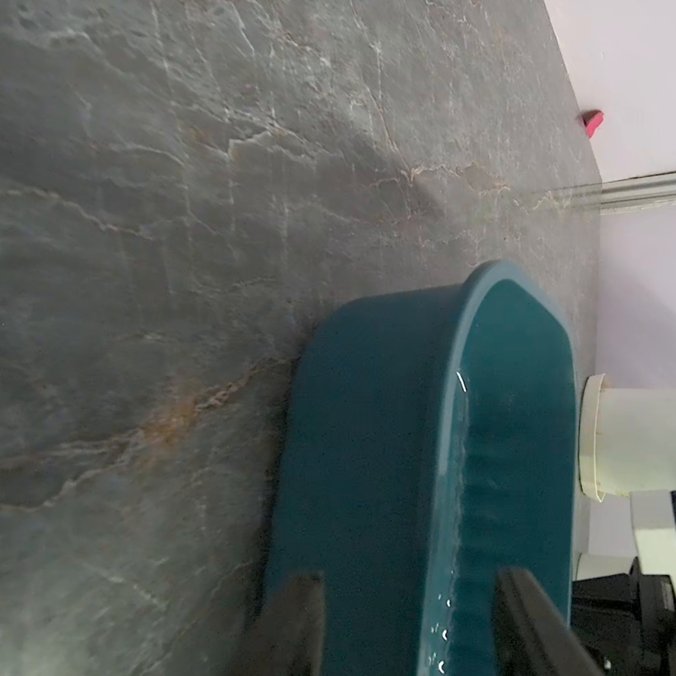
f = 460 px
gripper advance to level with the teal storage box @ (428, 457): 2.6 cm
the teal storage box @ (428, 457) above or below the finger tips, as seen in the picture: above
